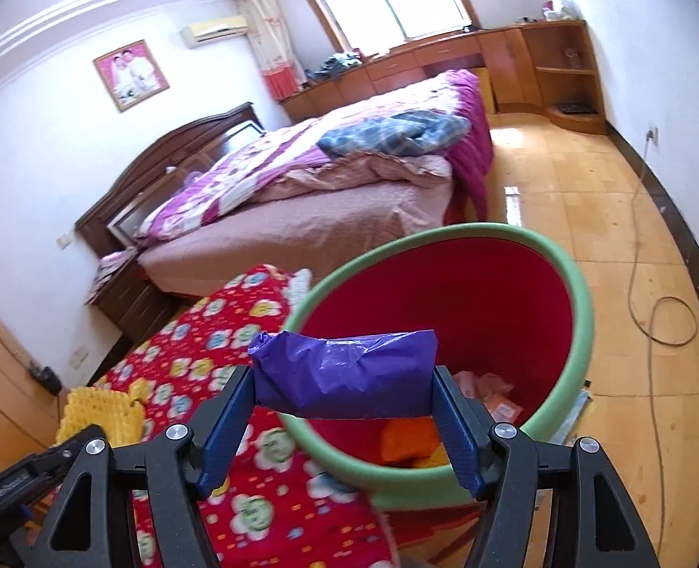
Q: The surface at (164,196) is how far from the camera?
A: Looks like 1.997 meters.
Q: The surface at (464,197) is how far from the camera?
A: Looks like 0.849 meters.
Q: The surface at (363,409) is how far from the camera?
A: Looks like 0.107 meters.
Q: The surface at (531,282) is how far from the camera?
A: Looks like 0.235 meters.
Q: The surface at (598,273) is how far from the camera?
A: Looks like 0.766 meters.
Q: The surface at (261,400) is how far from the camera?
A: Looks like 0.111 meters.
